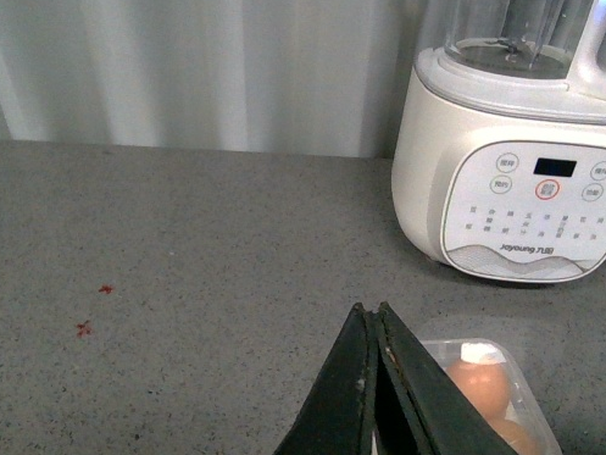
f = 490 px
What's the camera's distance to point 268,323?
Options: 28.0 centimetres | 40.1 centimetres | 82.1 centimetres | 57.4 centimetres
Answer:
40.1 centimetres
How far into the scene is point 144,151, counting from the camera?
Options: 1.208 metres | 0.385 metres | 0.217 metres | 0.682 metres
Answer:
0.682 metres
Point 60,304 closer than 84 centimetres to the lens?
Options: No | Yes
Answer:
Yes
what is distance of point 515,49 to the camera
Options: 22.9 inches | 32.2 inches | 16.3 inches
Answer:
16.3 inches
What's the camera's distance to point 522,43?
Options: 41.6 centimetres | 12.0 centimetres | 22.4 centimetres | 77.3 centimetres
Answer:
41.6 centimetres
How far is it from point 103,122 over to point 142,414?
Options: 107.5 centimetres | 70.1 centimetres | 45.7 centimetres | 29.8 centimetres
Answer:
45.7 centimetres
